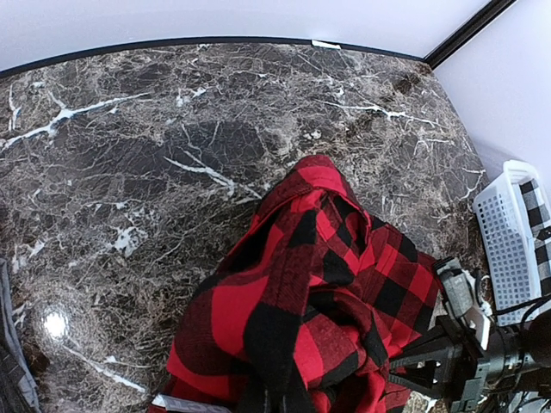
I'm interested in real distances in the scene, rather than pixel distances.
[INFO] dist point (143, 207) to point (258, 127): 0.165 m
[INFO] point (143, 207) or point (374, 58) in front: Point (143, 207)
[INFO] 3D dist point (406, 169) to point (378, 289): 0.204 m
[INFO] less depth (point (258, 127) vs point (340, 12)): Point (258, 127)
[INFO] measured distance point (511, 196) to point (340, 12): 0.422 m
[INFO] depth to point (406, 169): 0.425 m
